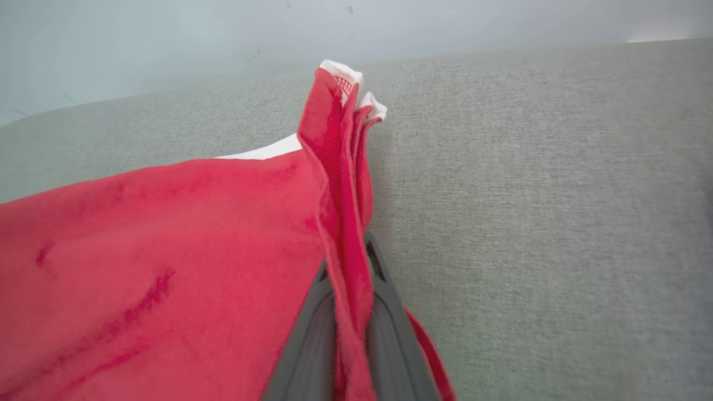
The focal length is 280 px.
1. Find the depth of the spot at (66, 175). (Unit: millimetres) Roughly is fine.
273 mm.
2. which is deeper the spot at (600, 371) or the spot at (74, 126)
The spot at (74, 126).
3. The spot at (56, 152) is how far from the camera (millimetres)? Roughly is fine.
307 mm.
4. Check whether the spot at (165, 111) lies at a greater depth than the spot at (434, 329). Write 1 for yes and 0 for no.
1
5. How far is the spot at (173, 159) to the spot at (66, 175) (millimetres)? Roughly is fine.
145 mm.
6. Find the distance between the spot at (600, 371) and the spot at (56, 152). (Unit: millimetres) Roughly is fine.
516 mm.
